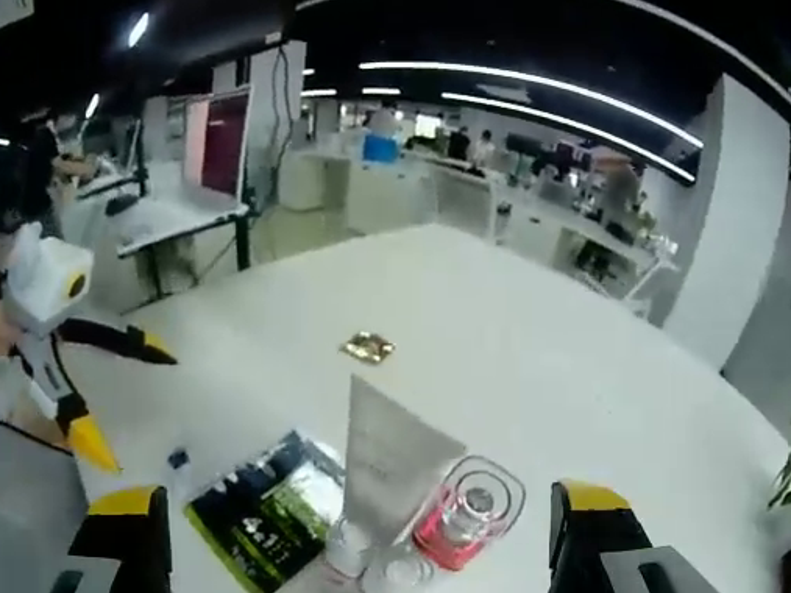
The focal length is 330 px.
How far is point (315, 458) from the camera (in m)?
0.323
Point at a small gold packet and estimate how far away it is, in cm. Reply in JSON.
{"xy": [365, 347], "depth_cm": 48.5}
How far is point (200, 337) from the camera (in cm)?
46.2
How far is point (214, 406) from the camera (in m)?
0.364
